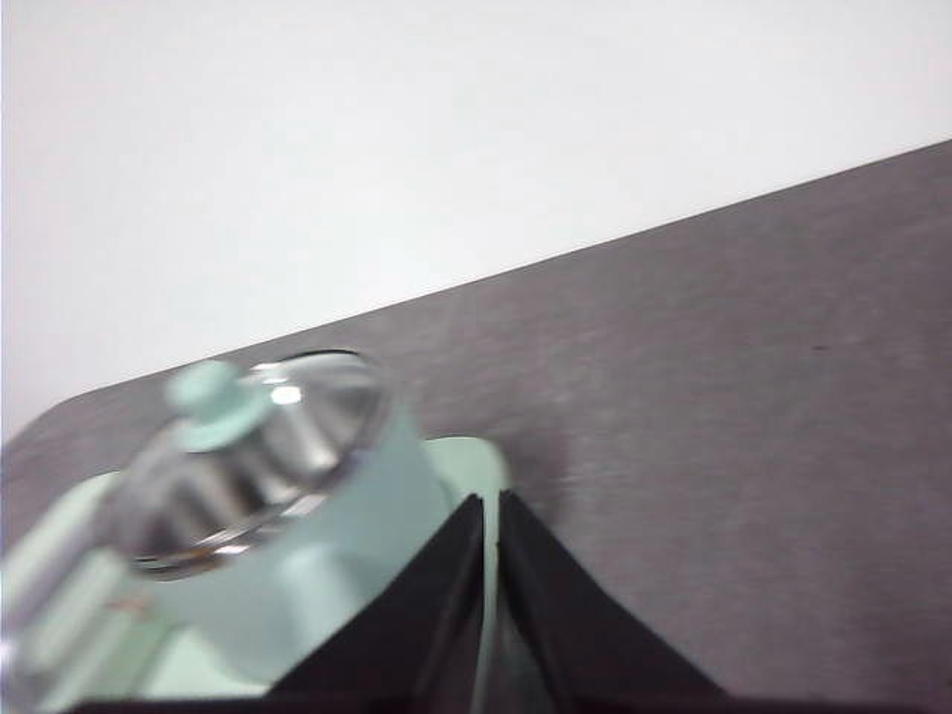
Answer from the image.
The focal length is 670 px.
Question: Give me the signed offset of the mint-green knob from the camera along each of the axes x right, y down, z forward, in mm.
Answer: (-126, 25, 317)

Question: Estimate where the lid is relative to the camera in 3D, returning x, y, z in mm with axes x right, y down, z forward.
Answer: (-114, 45, 335)

